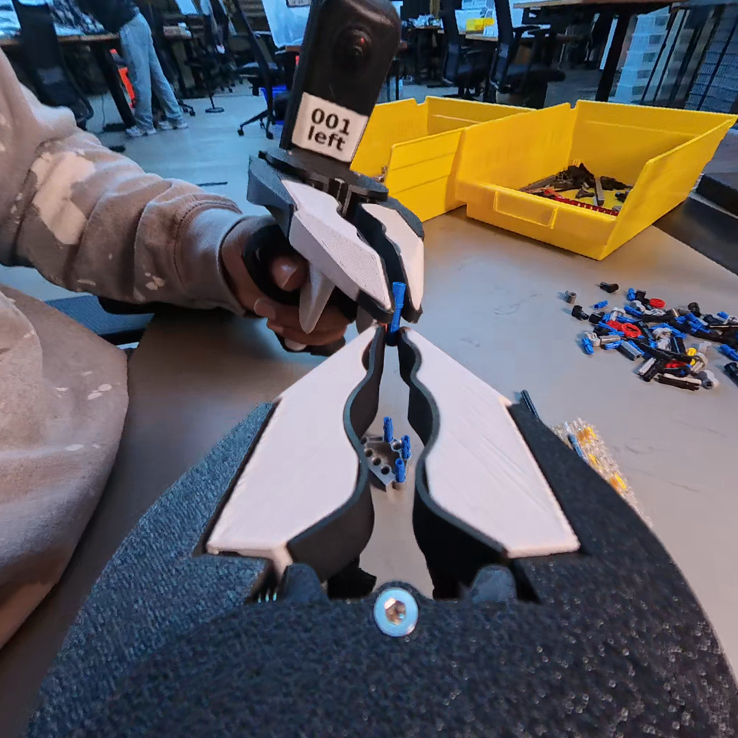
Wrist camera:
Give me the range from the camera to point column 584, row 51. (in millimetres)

It's roughly 4547 millimetres from the lens.

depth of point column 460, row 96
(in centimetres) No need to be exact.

I'd estimate 408 centimetres.

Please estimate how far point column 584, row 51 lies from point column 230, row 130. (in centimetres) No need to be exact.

Around 443 centimetres, point to point.

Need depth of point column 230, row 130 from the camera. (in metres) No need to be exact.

The camera is 4.06 metres from point column 230, row 130.

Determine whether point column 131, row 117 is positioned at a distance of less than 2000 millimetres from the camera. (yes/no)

No.

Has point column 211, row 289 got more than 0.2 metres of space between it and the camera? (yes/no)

Yes.

